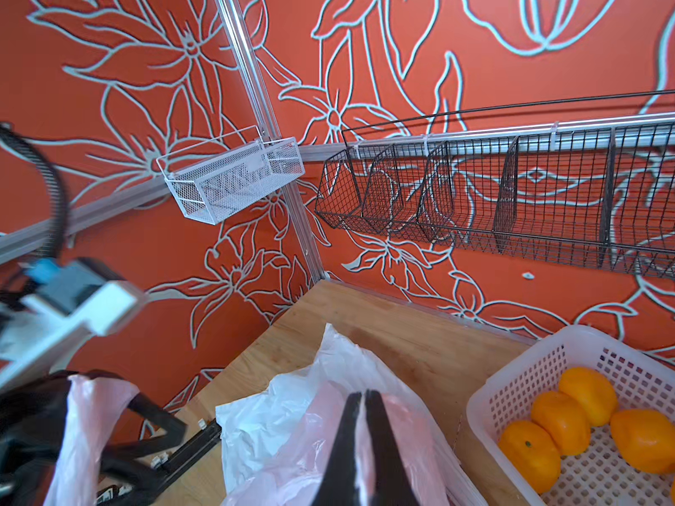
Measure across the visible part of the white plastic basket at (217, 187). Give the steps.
Real size ≈ 28.0 cm
Edge pixels: (173, 195), (298, 150)
Size in pixels = √((298 − 173)² + (195 − 150)²) = 133 px
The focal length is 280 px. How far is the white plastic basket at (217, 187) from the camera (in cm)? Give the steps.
Distance from the camera = focal length × real size ÷ size in pixels = 280 × 28.0 ÷ 133 = 58.9 cm
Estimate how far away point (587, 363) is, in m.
0.467
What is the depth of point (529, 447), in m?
0.388
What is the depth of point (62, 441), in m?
0.169
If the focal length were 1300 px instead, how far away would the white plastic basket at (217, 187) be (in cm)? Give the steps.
Distance from the camera = focal length × real size ÷ size in pixels = 1300 × 28.0 ÷ 133 = 273.7 cm
